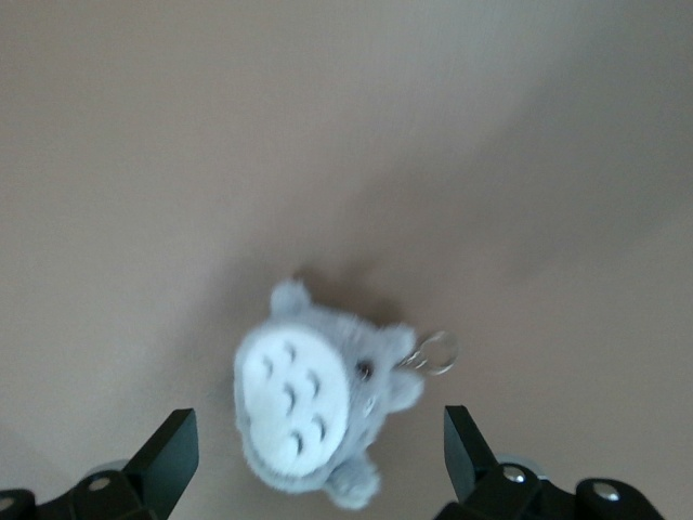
> The plush — how far ahead of the fingertips along the approach axis? Use a full sentence.
The remaining forward travel before the fingers are even with the plush is 3.0 cm.
> Give the two-axis move, ignoring depth, that centers the gripper on the plush. Use a full sentence.
To face the plush head-on, the hand should translate 0.2 cm left and 0.3 cm up.
